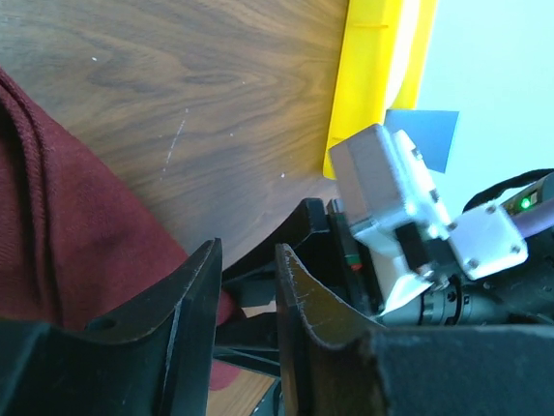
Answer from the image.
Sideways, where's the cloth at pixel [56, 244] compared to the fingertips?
7.1 centimeters to the left
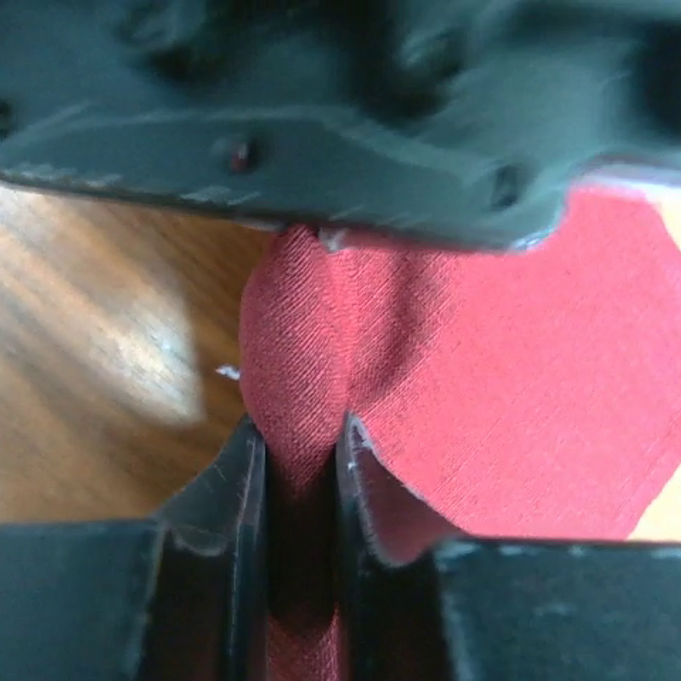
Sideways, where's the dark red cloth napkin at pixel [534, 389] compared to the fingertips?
7.8 centimeters to the right
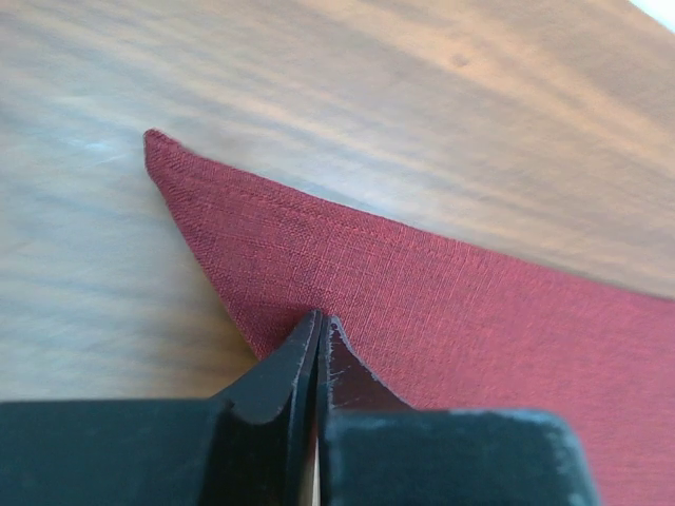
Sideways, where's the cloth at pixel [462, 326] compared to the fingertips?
5.8 centimeters to the right
